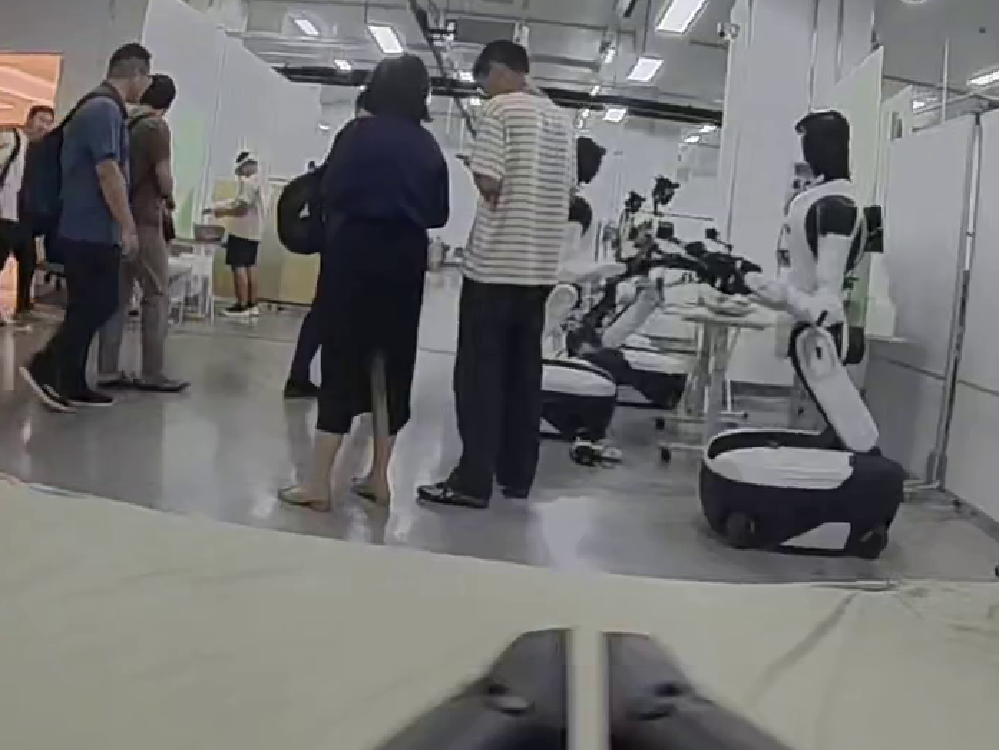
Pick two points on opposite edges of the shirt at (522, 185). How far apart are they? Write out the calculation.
True size ≈ 75.8 cm
Endpoints: (518, 285), (526, 90)
Apparent size = sqrt((526 - 518)^2 + (285 - 90)^2) = 195 px
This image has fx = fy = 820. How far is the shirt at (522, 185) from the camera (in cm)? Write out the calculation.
Distance = focal length * true size / apparent size = 820 * 75.8 / 195 = 318.7 cm
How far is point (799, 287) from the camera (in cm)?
283.2
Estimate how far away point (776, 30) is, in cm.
641.1
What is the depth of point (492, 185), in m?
3.106
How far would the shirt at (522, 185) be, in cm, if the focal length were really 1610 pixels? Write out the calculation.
Distance = focal length * true size / apparent size = 1610 * 75.8 / 195 = 625.8 cm
